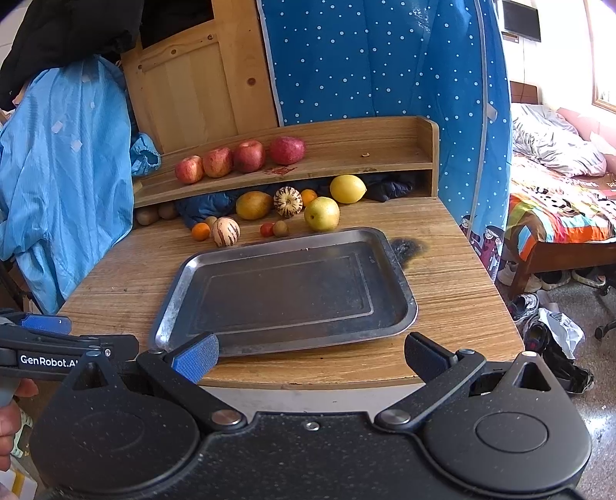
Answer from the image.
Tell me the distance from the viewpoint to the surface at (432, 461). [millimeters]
Roughly 42 millimeters
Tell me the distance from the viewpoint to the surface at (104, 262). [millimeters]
Roughly 492 millimeters
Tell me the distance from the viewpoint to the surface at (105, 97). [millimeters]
Roughly 475 millimeters
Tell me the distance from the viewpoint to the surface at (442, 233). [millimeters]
Roughly 398 millimeters
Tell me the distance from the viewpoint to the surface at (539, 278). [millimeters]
Roughly 1100 millimeters
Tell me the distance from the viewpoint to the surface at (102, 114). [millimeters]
Roughly 480 millimeters
